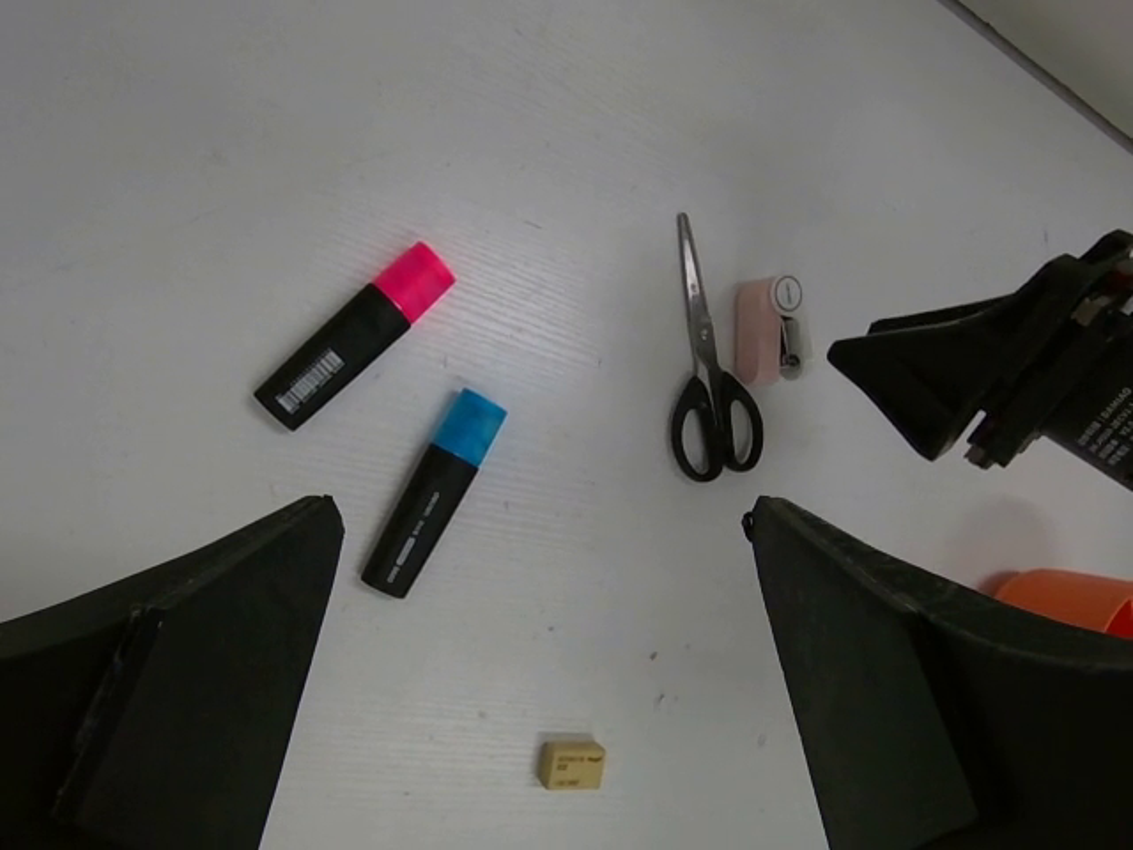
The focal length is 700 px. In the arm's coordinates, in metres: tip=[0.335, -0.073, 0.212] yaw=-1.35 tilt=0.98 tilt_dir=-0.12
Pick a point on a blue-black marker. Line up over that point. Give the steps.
Blue-black marker: pixel (462, 441)
Going straight down, the gripper lands at: (372, 473)
Offset right in the picture: about 0.039 m
Offset up in the picture: about 0.015 m
Picture right, in the arm's axes = (cos(yaw), sin(yaw)) = (cos(-1.35), sin(-1.35)) = (0.219, -0.976)
Picture up, in the arm's axes = (-sin(yaw), cos(yaw)) = (0.976, 0.219)
Move = offset right * picture right + offset up * picture up = 0.039 * (0.219, -0.976) + 0.015 * (0.976, 0.219) = (0.023, -0.035) m
Target = tip + move = (0.335, -0.073) + (0.023, -0.035) = (0.358, -0.108) m
Distance to move = sqrt(0.023^2 + (-0.035)^2) = 0.042 m
Lined up to begin with (within 0.02 m)? 0.042 >= 0.02, so no
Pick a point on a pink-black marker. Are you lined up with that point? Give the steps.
Pink-black marker: pixel (379, 314)
Going straight down, the gripper lands at: (372, 473)
Offset right in the picture: about 0.000 m
Offset up in the picture: about 0.073 m
Picture right, in the arm's axes = (cos(yaw), sin(yaw)) = (cos(-1.35), sin(-1.35)) = (0.219, -0.976)
Picture up, in the arm's axes = (-sin(yaw), cos(yaw)) = (0.976, 0.219)
Move = offset right * picture right + offset up * picture up = 0.000 * (0.219, -0.976) + 0.073 * (0.976, 0.219) = (0.071, 0.016) m
Target = tip + move = (0.335, -0.073) + (0.071, 0.016) = (0.406, -0.057) m
Distance to move = sqrt(0.071^2 + 0.016^2) = 0.073 m
Lined up (within 0.02 m)? 0.073 >= 0.02, so no
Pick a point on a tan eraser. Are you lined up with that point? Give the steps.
Tan eraser: pixel (572, 765)
Going straight down, the gripper lands at: (372, 473)
Offset right in the picture: about 0.102 m
Offset up in the picture: about -0.160 m
Picture right, in the arm's axes = (cos(yaw), sin(yaw)) = (cos(-1.35), sin(-1.35)) = (0.219, -0.976)
Picture up, in the arm's axes = (-sin(yaw), cos(yaw)) = (0.976, 0.219)
Move = offset right * picture right + offset up * picture up = 0.102 * (0.219, -0.976) + (-0.160) * (0.976, 0.219) = (-0.134, -0.135) m
Target = tip + move = (0.335, -0.073) + (-0.134, -0.135) = (0.201, -0.208) m
Distance to move = sqrt((-0.134)^2 + (-0.135)^2) = 0.190 m
Lined up (within 0.02 m)? 0.190 >= 0.02, so no
